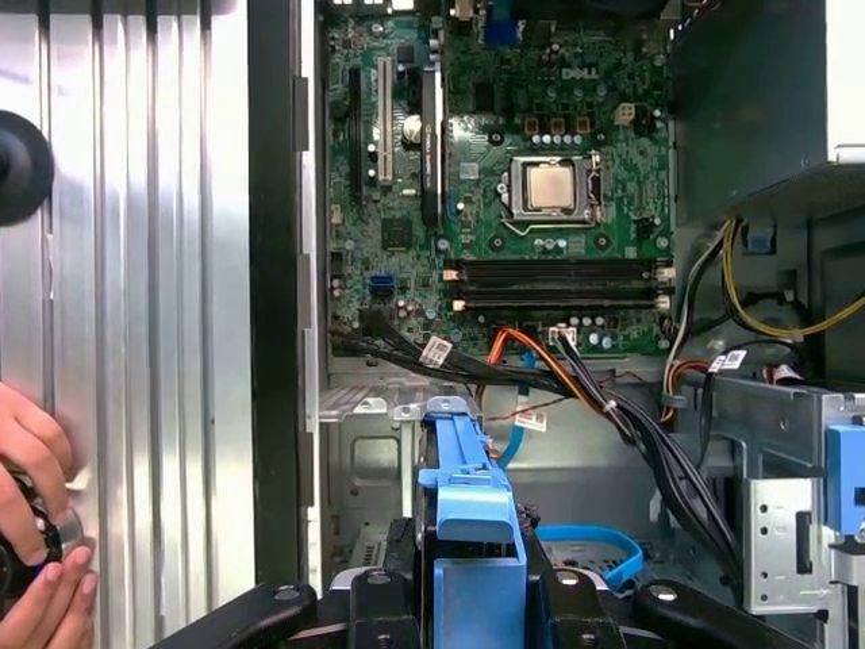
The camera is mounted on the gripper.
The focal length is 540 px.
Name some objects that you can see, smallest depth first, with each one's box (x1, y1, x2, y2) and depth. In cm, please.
1. blue plastic drive bracket: [419, 415, 527, 649], 11.8 cm
2. blue plastic drive bracket: [824, 425, 865, 535], 22.9 cm
3. blue plastic drive bracket: [537, 525, 643, 590], 23.2 cm
4. black cable bundle: [331, 312, 743, 594], 28.5 cm
5. yellow cable: [722, 227, 865, 338], 36.5 cm
6. green motherboard: [327, 16, 672, 357], 37.5 cm

